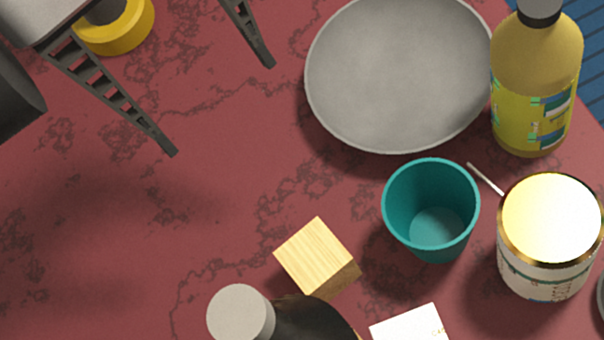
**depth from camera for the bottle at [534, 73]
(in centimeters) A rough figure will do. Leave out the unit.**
55

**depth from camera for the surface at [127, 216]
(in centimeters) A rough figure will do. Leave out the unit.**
75

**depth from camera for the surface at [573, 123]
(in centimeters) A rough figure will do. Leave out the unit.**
68

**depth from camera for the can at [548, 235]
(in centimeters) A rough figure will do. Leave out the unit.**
54

